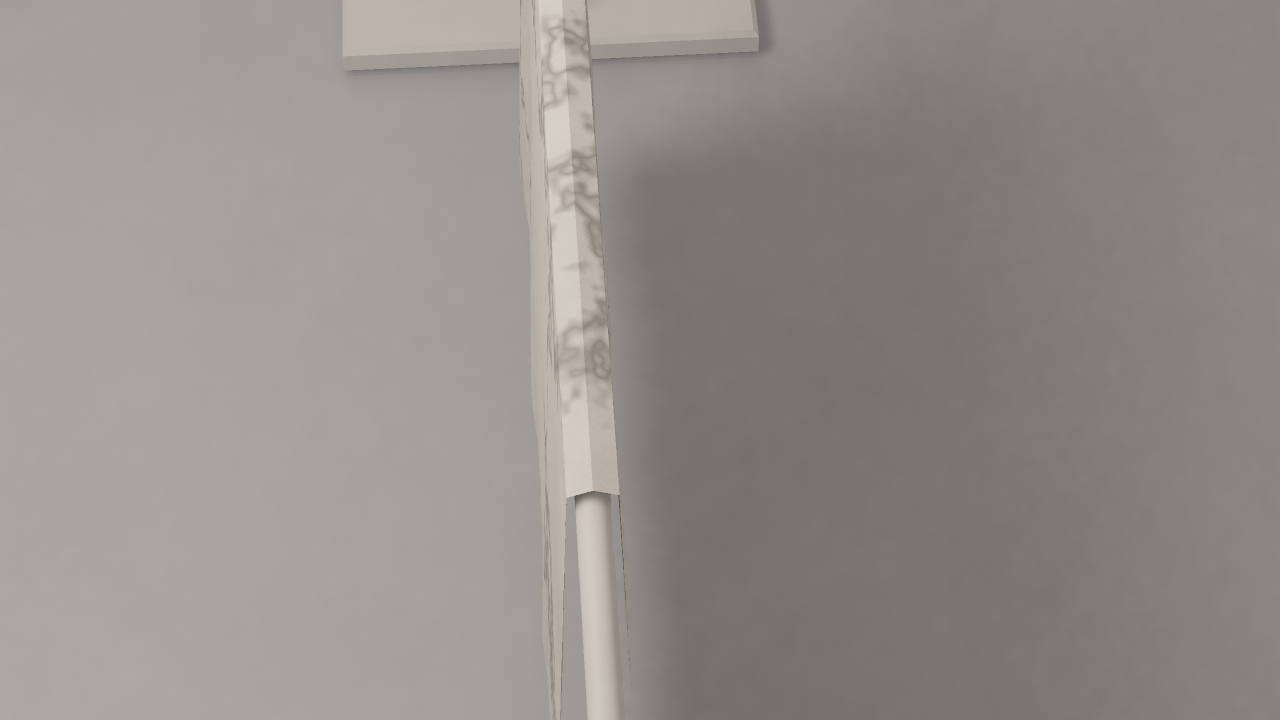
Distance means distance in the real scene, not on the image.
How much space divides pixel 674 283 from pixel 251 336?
154 millimetres

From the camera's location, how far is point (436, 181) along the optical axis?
3.483 ft

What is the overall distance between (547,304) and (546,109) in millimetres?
54

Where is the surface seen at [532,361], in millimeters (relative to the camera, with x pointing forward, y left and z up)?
(910, 34, 0)

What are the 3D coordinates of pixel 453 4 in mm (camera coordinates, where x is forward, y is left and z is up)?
(1100, 72, 138)

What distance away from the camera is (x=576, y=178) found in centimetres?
73.1

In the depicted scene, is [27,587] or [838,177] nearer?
[27,587]

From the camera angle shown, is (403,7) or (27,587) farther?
(403,7)

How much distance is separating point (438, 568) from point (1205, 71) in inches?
14.36

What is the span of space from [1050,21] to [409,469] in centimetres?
32.1

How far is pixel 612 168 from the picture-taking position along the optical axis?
106.5 centimetres

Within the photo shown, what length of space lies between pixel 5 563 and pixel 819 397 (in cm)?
28.6

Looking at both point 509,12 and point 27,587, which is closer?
point 27,587

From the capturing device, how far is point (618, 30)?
1091mm

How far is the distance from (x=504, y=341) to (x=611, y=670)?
1.248ft

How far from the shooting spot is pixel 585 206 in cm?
72.6

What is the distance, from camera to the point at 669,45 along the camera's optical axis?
1.09 meters

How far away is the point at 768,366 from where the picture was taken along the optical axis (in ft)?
3.31

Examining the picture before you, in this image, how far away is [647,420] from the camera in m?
1.00

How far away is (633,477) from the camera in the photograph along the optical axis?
3.220 ft

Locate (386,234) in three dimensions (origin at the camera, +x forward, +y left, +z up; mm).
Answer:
(1046, 93, 46)
